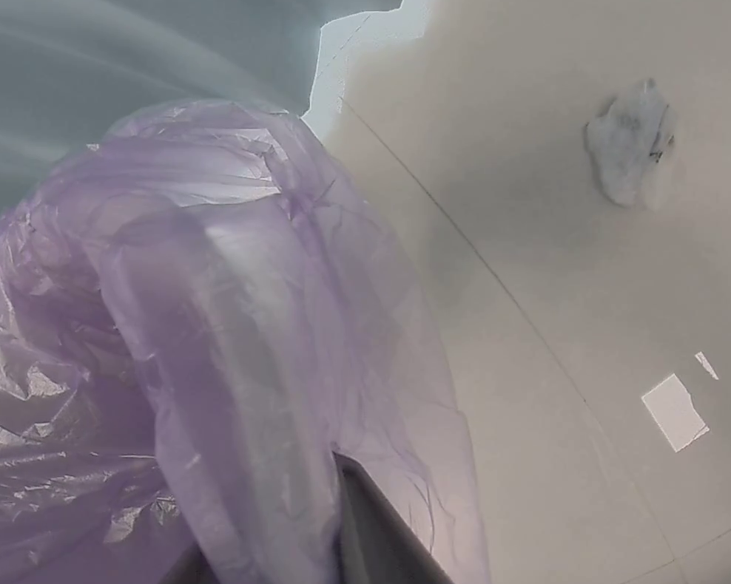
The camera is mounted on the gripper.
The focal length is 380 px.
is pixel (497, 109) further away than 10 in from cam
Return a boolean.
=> true
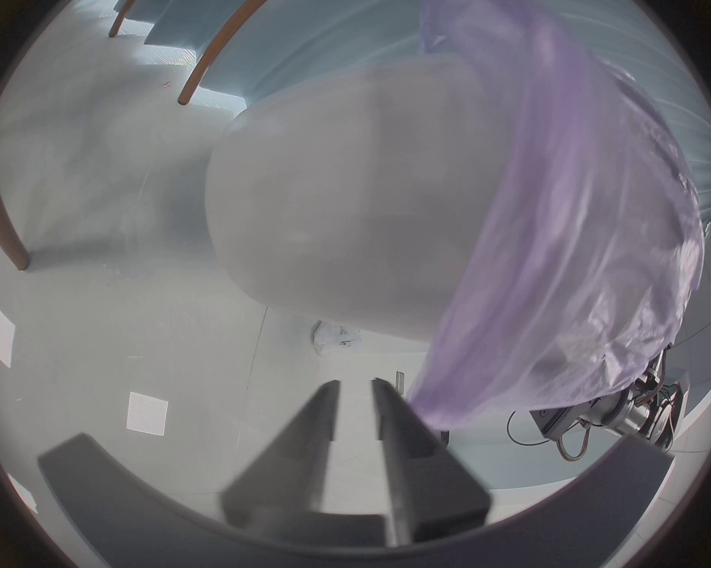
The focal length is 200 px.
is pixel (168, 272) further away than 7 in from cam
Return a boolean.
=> true
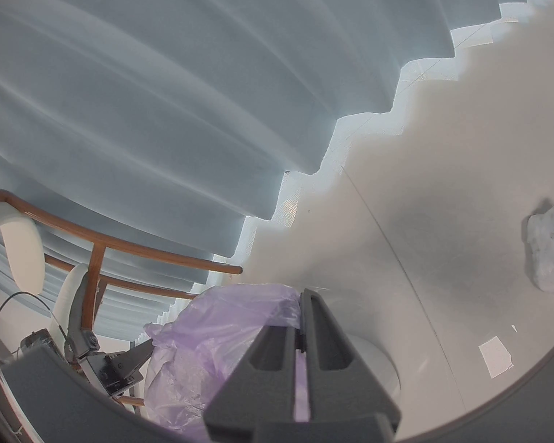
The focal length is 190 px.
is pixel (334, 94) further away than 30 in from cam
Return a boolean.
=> false
